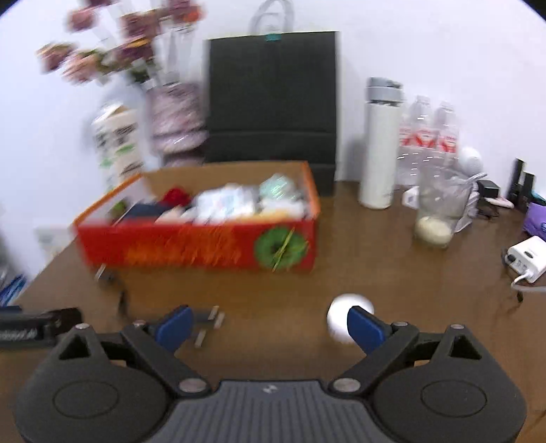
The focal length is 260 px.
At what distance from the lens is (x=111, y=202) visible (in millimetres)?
375

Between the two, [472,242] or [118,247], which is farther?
[472,242]

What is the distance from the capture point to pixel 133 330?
77mm

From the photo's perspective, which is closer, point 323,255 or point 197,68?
point 323,255

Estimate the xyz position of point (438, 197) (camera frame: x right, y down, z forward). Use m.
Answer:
(0.222, -0.037, 0.302)

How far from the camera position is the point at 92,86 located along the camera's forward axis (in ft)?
1.79

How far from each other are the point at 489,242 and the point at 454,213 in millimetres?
141

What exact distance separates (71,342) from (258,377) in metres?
0.15

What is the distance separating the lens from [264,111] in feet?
1.48

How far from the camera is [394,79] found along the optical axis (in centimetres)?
47.0

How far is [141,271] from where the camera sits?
0.978ft

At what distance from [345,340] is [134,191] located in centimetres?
43.2

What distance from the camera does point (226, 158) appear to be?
498 millimetres

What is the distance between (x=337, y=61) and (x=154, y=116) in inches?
14.06

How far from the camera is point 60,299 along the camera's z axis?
244 millimetres

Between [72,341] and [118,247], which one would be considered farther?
[118,247]

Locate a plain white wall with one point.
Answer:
[428, 35]

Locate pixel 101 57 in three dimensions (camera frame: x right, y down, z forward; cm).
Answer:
(-32.3, -32.5, 34.7)
